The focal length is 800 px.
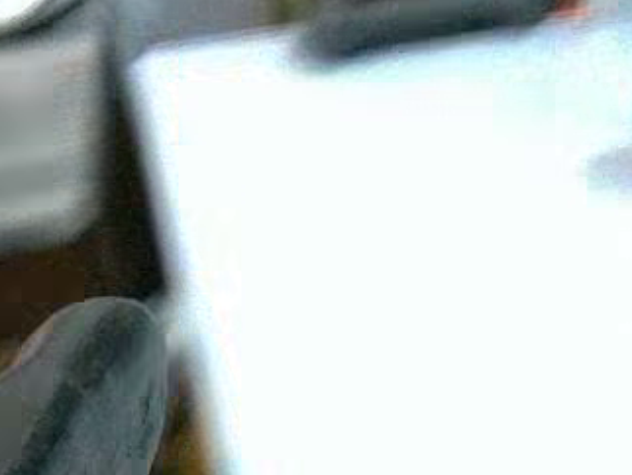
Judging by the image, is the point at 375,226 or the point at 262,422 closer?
the point at 262,422

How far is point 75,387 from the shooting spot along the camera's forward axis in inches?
3.00

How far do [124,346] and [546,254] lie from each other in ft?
0.858

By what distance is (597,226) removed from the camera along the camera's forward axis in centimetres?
33.8

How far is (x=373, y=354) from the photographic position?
10.78 inches

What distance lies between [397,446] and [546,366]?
0.199ft

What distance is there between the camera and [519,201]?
14.52 inches

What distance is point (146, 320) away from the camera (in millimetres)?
97

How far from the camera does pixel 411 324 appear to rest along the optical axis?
0.287 meters

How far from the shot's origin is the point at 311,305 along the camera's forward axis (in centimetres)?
30.9

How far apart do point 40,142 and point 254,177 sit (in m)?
0.162

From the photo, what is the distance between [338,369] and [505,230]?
117mm

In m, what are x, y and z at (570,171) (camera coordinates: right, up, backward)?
(0.127, 0.033, -0.391)

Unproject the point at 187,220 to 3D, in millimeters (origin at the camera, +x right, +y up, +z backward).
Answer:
(-62, 7, -395)

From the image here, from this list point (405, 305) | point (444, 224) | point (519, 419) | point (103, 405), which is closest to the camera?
point (103, 405)

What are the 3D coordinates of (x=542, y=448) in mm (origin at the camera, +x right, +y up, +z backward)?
(66, -61, -222)

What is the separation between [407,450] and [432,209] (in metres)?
0.166

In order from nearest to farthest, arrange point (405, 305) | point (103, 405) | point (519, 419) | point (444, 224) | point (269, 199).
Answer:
1. point (103, 405)
2. point (519, 419)
3. point (405, 305)
4. point (444, 224)
5. point (269, 199)

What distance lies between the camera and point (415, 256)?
0.334m

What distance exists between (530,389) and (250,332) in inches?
4.19

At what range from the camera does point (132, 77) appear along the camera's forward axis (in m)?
0.663

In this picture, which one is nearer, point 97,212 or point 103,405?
point 103,405
